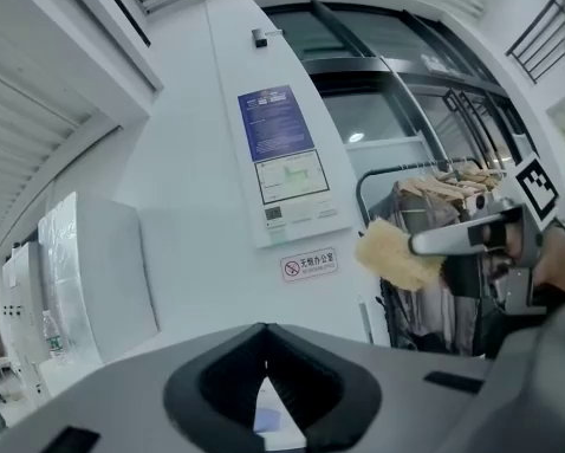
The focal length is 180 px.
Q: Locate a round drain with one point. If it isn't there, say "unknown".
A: unknown
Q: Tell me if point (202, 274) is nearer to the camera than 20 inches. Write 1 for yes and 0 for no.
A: 0
